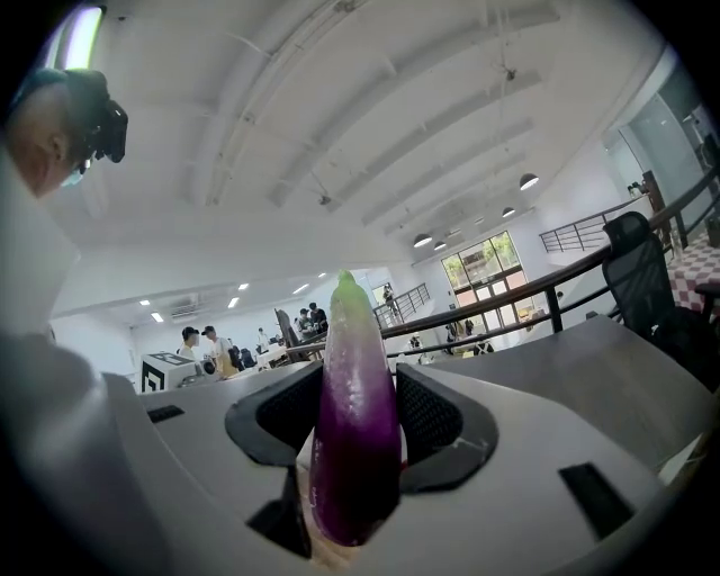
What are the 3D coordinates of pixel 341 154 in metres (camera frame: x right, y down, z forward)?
(-0.347, -2.321, 2.667)

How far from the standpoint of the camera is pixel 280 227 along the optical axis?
2961 mm

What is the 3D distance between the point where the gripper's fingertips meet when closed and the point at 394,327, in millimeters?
1264

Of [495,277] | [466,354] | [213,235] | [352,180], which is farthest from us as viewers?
[495,277]

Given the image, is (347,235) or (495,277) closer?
(347,235)

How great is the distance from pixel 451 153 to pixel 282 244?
449.4 centimetres

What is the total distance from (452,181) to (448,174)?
0.75m

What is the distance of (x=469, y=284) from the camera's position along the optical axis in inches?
291.88

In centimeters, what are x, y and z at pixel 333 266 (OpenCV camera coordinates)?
(-61.4, -35.0, 382.2)

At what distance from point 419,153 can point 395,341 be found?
16.142 ft

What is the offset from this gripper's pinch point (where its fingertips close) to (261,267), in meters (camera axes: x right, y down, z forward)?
(-1.568, -0.278, 2.361)

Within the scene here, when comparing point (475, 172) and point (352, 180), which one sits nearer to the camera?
point (352, 180)

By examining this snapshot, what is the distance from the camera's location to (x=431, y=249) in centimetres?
733.9

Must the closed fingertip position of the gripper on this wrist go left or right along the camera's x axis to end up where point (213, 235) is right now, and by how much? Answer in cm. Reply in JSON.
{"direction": "left", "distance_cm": 213.0}

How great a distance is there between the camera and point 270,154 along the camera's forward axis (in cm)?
200.3

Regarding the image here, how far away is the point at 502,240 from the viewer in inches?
242.64

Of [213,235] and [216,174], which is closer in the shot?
[216,174]

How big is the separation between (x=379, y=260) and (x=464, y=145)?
4.04 metres

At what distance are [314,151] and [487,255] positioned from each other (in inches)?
320.05

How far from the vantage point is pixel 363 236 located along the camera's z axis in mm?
5173

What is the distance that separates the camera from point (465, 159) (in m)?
3.39

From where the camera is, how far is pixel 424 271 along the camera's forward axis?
7.74m

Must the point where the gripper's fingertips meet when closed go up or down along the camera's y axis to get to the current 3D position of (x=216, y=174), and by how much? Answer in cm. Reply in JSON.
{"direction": "up", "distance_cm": 144.9}

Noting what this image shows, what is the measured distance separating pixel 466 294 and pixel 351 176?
24.398ft

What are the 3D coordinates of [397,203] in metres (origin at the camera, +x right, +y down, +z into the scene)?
(1.103, -2.318, 4.683)

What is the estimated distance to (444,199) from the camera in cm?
514.4

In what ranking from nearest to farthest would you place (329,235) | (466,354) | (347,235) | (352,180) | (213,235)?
(213,235) → (352,180) → (329,235) → (347,235) → (466,354)
